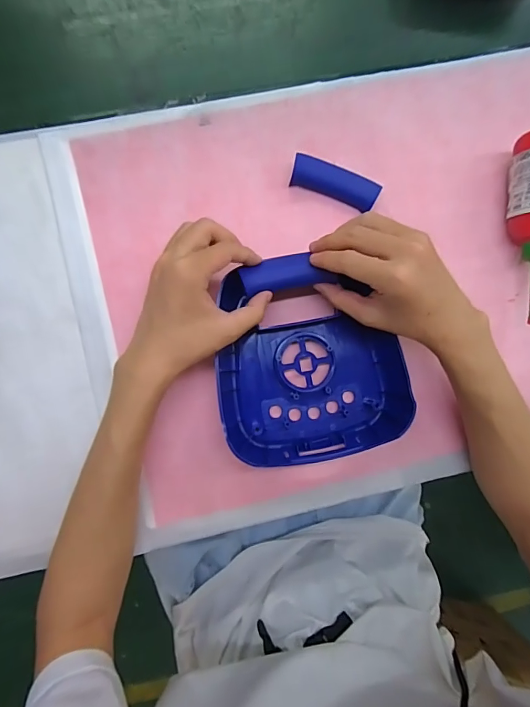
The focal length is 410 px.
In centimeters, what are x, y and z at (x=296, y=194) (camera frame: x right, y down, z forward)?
(3.0, -15.3, 39.7)

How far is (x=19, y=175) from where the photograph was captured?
38.5 centimetres

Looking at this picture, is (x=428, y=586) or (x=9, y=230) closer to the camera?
(x=9, y=230)

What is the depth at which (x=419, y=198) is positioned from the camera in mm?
408

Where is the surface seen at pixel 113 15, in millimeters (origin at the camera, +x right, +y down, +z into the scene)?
(-148, -329, 402)

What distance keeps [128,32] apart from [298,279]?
300mm

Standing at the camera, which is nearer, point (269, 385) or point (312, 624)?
point (269, 385)

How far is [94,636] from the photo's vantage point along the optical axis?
0.33 meters

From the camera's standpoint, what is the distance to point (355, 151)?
1.335ft

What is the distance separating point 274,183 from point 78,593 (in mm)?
392

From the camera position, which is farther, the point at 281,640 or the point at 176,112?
the point at 281,640

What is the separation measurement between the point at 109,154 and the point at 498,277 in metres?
0.40

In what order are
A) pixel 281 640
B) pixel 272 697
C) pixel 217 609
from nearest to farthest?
pixel 272 697, pixel 281 640, pixel 217 609

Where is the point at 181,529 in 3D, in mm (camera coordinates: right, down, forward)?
(-78, 164, 384)

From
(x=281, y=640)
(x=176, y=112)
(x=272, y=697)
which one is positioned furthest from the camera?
(x=281, y=640)

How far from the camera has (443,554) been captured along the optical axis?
1155 millimetres

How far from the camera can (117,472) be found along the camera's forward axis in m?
0.32

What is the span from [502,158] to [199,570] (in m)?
0.56

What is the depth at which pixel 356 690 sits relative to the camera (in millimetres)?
358

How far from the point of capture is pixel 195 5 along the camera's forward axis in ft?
1.34

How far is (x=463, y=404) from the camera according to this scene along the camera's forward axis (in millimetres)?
365

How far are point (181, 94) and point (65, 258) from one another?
0.644 feet

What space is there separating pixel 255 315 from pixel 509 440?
24.2 centimetres
